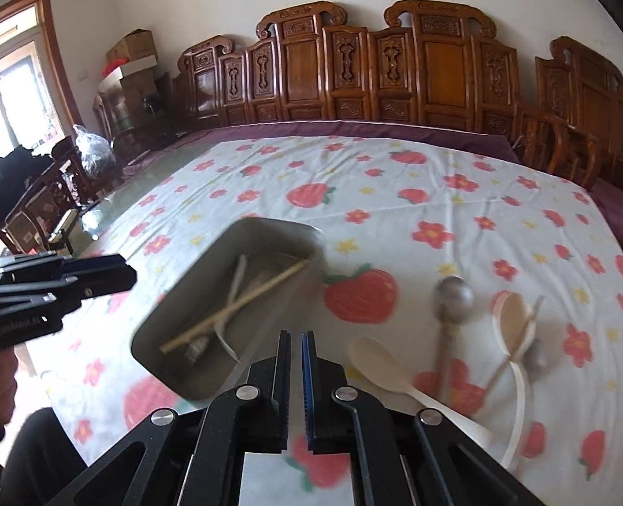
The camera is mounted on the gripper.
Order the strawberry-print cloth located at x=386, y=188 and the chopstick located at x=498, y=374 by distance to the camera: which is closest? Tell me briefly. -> the chopstick
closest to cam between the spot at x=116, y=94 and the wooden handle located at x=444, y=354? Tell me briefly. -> That's the wooden handle located at x=444, y=354.
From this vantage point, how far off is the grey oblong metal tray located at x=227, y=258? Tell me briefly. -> The grey oblong metal tray located at x=227, y=258 sits about 0.318 meters away.
